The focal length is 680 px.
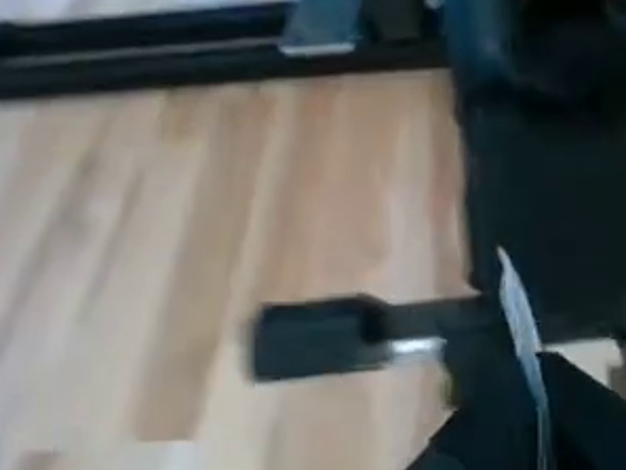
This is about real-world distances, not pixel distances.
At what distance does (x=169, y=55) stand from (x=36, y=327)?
237 mm

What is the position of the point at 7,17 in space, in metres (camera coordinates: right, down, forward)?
(-0.252, -0.183, 0.645)

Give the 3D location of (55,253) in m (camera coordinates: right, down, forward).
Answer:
(-0.151, 0.012, 0.448)

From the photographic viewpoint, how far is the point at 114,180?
483 millimetres

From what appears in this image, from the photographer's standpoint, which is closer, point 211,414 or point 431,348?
point 431,348

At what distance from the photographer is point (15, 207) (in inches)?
19.16

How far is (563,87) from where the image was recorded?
0.170 meters

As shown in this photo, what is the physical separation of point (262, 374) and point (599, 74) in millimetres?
119

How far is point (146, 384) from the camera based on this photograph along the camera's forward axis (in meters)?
0.367

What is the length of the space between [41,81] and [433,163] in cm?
31.6

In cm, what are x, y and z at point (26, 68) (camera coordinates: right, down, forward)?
(-21.3, -12.6, 57.9)

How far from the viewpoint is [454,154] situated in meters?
0.425

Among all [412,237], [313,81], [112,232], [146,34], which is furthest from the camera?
[146,34]

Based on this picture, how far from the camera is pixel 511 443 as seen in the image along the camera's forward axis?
0.229 ft

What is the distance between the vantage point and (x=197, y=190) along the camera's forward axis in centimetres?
45.8

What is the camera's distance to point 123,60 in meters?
0.559

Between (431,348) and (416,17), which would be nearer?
(431,348)

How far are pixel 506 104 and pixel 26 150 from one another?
43.0cm

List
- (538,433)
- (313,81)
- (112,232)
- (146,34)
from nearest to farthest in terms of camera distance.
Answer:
(538,433), (112,232), (313,81), (146,34)

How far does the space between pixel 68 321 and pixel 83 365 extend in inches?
1.35

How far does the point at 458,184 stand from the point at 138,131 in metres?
0.236

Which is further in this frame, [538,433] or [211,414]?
[211,414]

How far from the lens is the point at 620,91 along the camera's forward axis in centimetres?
16.7
